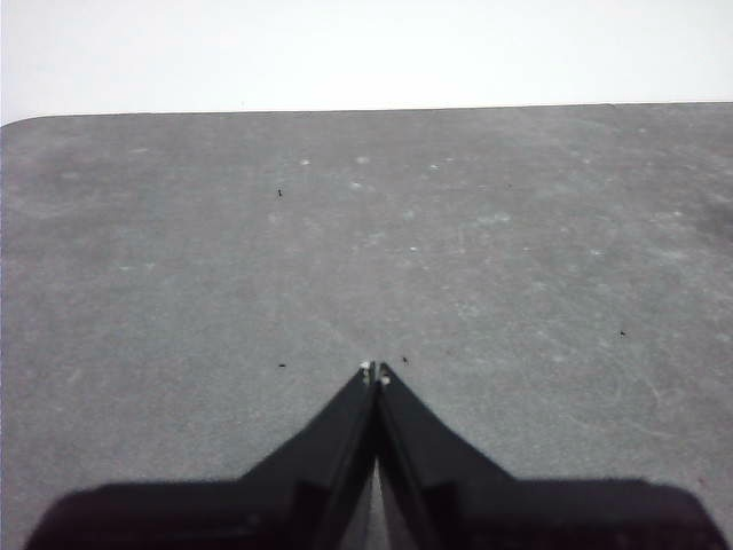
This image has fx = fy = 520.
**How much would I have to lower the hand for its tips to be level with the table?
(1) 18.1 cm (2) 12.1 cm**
2

